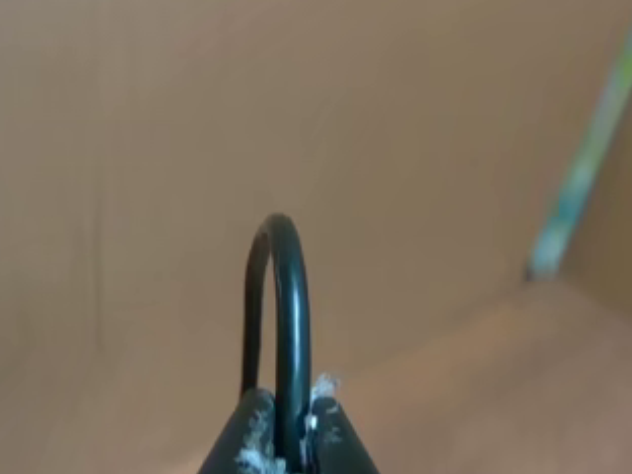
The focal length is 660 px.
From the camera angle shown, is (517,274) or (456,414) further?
(517,274)

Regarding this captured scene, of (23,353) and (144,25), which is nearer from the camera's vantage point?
(144,25)

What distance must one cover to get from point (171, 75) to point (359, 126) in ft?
0.686

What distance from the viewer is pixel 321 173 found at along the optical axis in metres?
0.606

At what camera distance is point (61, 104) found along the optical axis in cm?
41.1

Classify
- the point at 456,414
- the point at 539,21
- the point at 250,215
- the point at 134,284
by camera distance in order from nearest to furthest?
the point at 134,284 < the point at 250,215 < the point at 539,21 < the point at 456,414

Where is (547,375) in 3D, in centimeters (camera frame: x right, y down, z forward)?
(30.4, 18.1, 88.4)

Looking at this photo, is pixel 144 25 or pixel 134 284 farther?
pixel 134 284

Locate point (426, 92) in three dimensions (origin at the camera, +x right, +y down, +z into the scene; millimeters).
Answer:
(108, -143, 642)

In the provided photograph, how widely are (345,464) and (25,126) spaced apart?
0.392 meters

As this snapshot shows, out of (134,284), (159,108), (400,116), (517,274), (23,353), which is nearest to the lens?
(159,108)

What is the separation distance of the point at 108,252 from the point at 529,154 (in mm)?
564

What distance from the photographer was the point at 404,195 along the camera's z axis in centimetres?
70.8

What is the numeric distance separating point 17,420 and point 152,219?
0.643 feet

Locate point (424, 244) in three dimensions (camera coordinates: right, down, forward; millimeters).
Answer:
(128, 8, 789)

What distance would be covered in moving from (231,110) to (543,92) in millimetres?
447

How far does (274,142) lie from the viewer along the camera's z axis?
1.796ft

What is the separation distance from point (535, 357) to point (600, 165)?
0.970 feet

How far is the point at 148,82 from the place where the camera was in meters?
0.443

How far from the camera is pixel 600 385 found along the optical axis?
0.881 m

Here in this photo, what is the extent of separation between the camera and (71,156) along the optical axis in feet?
1.431

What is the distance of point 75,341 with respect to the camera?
52.3 centimetres

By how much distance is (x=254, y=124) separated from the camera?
1.712 ft
